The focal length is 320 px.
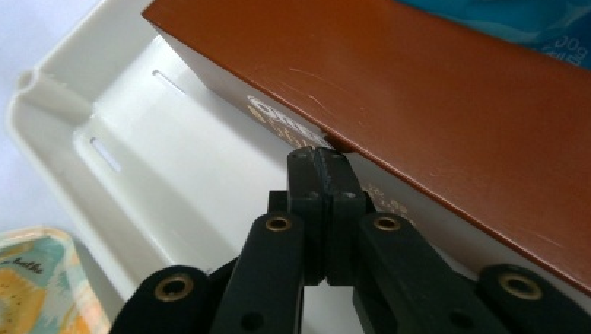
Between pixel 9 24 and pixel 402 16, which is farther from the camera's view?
pixel 9 24

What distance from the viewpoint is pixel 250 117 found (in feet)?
0.53

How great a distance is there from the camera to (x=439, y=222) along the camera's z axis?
0.253 ft

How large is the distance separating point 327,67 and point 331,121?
0.75 inches

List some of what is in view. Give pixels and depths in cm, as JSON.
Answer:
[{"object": "brown snack box", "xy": [425, 114], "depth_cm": 8.4}]

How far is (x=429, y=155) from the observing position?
80mm

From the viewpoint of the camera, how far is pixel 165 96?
0.614 ft

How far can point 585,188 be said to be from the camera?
2.70 inches

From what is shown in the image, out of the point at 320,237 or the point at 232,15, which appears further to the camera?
the point at 232,15

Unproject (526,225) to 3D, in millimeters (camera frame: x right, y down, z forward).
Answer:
(51, 13, 69)

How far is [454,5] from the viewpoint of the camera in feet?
0.29

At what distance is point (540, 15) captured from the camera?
0.08 m

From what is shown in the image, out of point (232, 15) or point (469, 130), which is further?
point (232, 15)

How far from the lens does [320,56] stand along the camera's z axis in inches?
3.93

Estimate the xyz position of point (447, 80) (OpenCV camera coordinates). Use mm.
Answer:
(41, -23, 85)

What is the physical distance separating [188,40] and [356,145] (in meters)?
0.08

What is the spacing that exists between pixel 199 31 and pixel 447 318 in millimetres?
120

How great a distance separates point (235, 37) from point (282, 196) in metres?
0.06
